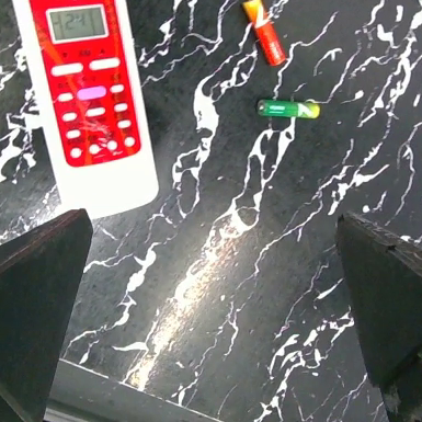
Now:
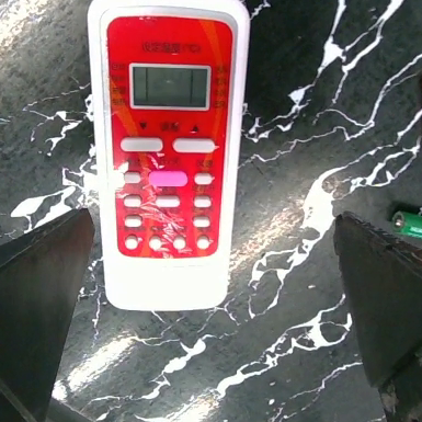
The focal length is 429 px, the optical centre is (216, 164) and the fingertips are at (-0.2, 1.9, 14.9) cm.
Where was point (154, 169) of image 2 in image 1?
[80, 87]
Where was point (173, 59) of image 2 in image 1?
[76, 3]
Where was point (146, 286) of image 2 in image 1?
[94, 190]
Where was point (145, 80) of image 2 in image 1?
[59, 21]
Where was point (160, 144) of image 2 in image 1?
[80, 67]
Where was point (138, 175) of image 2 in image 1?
[70, 94]
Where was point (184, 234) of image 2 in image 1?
[113, 137]
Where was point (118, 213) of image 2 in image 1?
[61, 130]
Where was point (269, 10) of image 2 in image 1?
out of view
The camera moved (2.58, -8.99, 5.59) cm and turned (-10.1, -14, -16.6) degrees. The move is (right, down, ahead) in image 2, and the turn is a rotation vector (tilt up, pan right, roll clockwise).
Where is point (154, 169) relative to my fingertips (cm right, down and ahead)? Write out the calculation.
Same point in image 1: (80, 87)
Lens distortion: small
Without the rotation = (80, 87) rotated by (10.1, 14, 16.6) degrees = (222, -11)
Parallax in y = -11 - 169 = -180 px
Pixels from centre = -11 - 164 = -175 px
Depth = (focal length × move down - pixels from centre × move ahead) / parallax = (429 × (-8.99) - (-175) × 5.59) / (-180) = (-3856.71 - (-978.25)) / (-180) = -2878.46 / (-180) = 16.0 cm
Right of the camera = (x - centre x) × depth / focal length = (154 - 216) × 16.0 / 429 = -2.3 cm
Down from the camera = (y - centre y) × depth / focal length = (169 - 164) × 16.0 / 429 = 0.2 cm
Offset = (right, down, depth) - fingertips = (-2.3, 0.2, 16.0) - (-0.2, 1.9, 14.9) = (-2.1, -1.7, 1.1) cm
Between the fingers? no
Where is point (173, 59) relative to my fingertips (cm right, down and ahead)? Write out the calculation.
Same point in image 1: (76, 3)
Lens distortion: small
Without the rotation = (76, 3) rotated by (10.1, 14, 16.6) degrees = (242, -103)
Parallax in y = -103 - 59 = -162 px
Pixels from centre = -103 - 164 = -267 px
Depth = (focal length × move down - pixels from centre × move ahead) / parallax = (429 × (-8.99) - (-267) × 5.59) / (-162) = (-3856.71 - (-1492.53)) / (-162) = -2364.18 / (-162) = 14.6 cm
Right of the camera = (x - centre x) × depth / focal length = (173 - 216) × 14.6 / 429 = -1.5 cm
Down from the camera = (y - centre y) × depth / focal length = (59 - 164) × 14.6 / 429 = -3.6 cm
Offset = (right, down, depth) - fingertips = (-1.5, -3.6, 14.6) - (-0.2, 1.9, 14.9) = (-1.3, -5.5, -0.3) cm
Between the fingers? no
